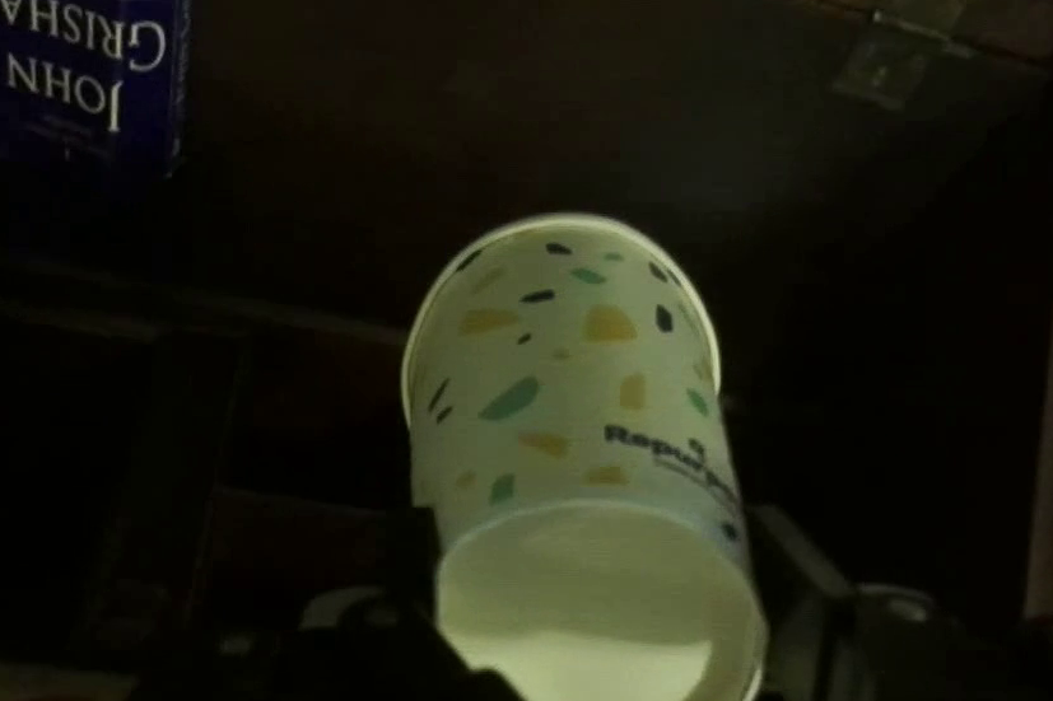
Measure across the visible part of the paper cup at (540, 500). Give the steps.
Real size ≈ 5.4 cm
Edge pixels: (436, 519), (732, 467)
Size in the image = √((732 − 436)² + (519 − 467)²) = 301 px
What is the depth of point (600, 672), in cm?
16.2
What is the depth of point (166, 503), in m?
0.389
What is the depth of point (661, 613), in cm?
15.5
